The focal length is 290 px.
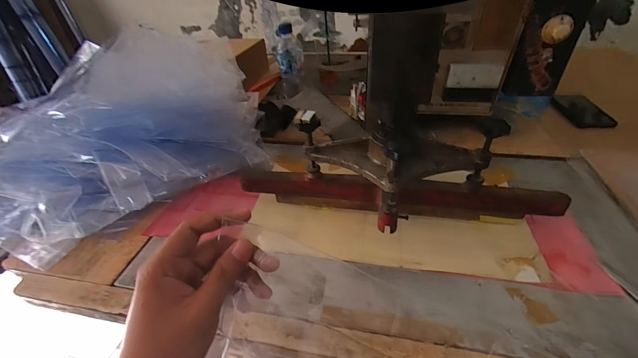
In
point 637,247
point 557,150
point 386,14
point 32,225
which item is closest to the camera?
point 386,14

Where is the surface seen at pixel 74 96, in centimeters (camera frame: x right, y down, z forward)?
(-43.9, -14.8, 52.4)

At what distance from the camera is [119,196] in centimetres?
47.6

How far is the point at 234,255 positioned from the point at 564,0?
2.068 ft

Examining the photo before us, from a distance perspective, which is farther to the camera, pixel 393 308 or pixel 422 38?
pixel 393 308

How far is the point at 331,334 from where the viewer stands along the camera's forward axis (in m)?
0.358

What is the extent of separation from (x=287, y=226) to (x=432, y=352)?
0.268 m

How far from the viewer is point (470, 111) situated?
2.056ft

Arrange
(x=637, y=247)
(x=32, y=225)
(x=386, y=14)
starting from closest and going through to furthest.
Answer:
(x=386, y=14), (x=637, y=247), (x=32, y=225)

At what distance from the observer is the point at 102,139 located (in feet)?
1.773

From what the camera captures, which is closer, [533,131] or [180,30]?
[533,131]

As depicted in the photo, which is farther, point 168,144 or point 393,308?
point 168,144

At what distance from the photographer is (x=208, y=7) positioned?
183.1 centimetres

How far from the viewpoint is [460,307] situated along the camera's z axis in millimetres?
365

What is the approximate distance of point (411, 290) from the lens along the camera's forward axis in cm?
38.6

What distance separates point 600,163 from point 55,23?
8.598 feet

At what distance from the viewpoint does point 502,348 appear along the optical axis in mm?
327

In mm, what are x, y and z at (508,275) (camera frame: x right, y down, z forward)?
(255, 130, 392)

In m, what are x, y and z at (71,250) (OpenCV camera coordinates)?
(-0.403, 0.116, 0.474)

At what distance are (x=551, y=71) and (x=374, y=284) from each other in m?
0.518

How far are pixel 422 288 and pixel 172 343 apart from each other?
0.993ft

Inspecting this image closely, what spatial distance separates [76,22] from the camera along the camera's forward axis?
183.9 cm

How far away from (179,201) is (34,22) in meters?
2.048
